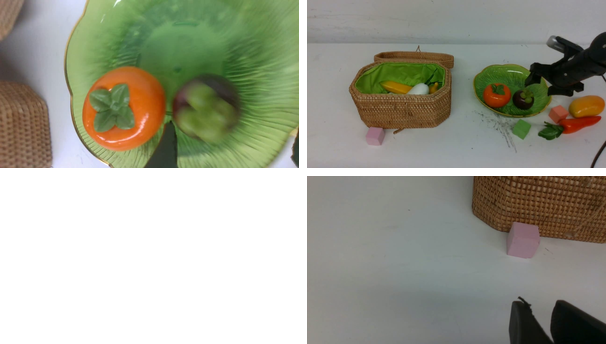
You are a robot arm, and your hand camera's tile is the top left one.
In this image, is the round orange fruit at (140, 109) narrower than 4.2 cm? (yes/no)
no
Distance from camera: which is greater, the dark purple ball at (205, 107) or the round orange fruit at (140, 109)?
the round orange fruit
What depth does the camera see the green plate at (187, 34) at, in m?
0.239 m
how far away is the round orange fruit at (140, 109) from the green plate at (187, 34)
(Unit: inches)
4.1 in
